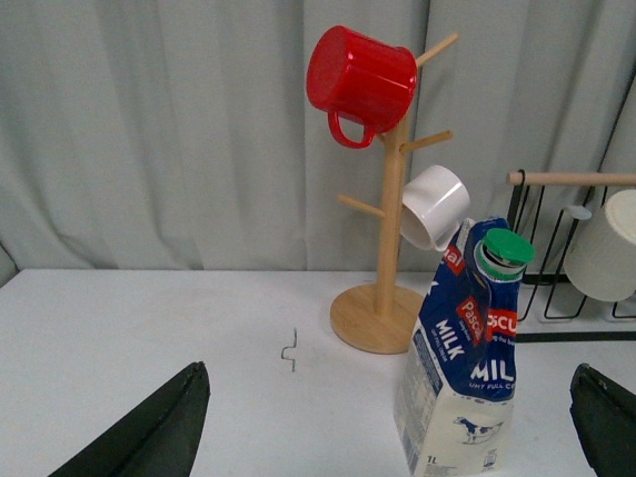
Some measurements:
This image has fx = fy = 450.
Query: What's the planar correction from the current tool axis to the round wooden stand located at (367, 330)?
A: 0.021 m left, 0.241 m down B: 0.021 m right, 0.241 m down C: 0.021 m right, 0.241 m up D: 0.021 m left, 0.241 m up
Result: B
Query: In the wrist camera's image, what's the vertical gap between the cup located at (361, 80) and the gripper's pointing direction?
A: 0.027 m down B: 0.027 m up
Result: B
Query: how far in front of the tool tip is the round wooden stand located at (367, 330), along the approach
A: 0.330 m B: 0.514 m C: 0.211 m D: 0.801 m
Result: A
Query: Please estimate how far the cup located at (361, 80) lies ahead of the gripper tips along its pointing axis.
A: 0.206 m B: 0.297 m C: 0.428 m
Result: B
